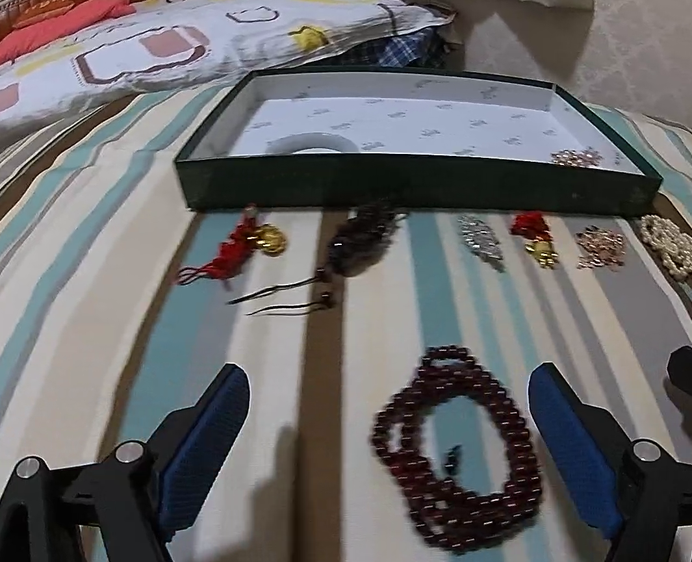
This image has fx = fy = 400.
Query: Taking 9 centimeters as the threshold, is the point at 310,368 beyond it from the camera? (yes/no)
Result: Yes
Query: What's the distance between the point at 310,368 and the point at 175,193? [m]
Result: 0.174
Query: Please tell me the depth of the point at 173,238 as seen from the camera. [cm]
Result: 22.4
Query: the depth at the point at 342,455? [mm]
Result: 133
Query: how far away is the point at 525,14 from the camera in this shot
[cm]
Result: 75.5
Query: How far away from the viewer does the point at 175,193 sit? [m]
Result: 0.260
